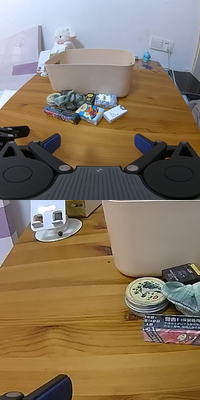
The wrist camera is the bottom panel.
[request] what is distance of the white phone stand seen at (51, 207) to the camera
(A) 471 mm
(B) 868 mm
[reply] (A)
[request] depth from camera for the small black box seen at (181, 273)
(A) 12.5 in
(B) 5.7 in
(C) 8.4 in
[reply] (A)
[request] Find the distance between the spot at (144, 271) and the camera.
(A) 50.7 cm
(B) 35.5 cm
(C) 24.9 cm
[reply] (B)
